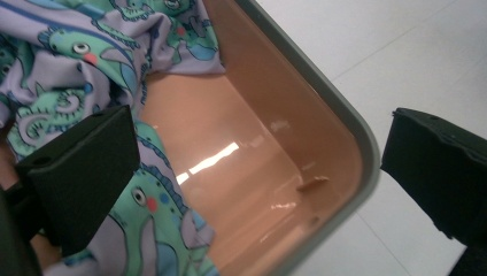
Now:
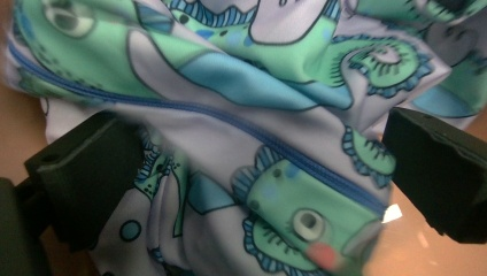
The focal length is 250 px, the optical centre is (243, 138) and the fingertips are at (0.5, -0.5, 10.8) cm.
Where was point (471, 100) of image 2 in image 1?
[210, 45]
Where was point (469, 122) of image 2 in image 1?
[217, 59]
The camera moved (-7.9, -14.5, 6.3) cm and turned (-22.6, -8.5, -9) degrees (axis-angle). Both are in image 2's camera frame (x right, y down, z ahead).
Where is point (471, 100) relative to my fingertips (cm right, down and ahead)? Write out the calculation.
In image 1: (210, 45)
Lens distortion: small
With the camera's turn undone = (210, 45) rotated by (22.6, 8.5, 9) degrees = (272, -96)
Parallax in x = 272 - 471 = -199 px
Pixels from centre = 272 - 243 = 29 px
Depth = (focal length * move right - pixels from centre * move ahead) / parallax = (250 * (-7.9) - 29 * 6.3) / (-199) = (-1975 - 182.7) / (-199) = -2157.7 / (-199) = 10.8 cm
Right of the camera = (x - centre x) * depth / focal length = (471 - 243) * 10.8 / 250 = 9.8 cm
Down from the camera = (y - centre y) * depth / focal length = (100 - 138) * 10.8 / 250 = -1.6 cm
From the fingertips = (right, down, depth) - fingertips = (9.8, -1.6, 10.8) - (0.5, -0.5, 10.8) = (9.3, -1.1, 0.0) cm
Between the fingers? no
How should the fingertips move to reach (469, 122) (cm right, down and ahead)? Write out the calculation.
In image 1: (217, 59)
Lens distortion: small
With the camera's turn undone = (217, 59) rotated by (22.6, 8.5, 9) degrees = (278, -73)
Parallax in y = -73 - 122 = -195 px
Pixels from centre = -73 - 138 = -211 px
Depth = (focal length * move down - pixels from centre * move ahead) / parallax = (250 * (-14.5) - (-211) * 6.3) / (-195) = (-3625 - (-1329.3)) / (-195) = -2295.7 / (-195) = 11.8 cm
Right of the camera = (x - centre x) * depth / focal length = (469 - 243) * 11.8 / 250 = 10.7 cm
Down from the camera = (y - centre y) * depth / focal length = (122 - 138) * 11.8 / 250 = -0.8 cm
From the fingertips = (right, down, depth) - fingertips = (10.7, -0.8, 11.8) - (0.5, -0.5, 10.8) = (10.2, -0.3, 1.0) cm
Between the fingers? no
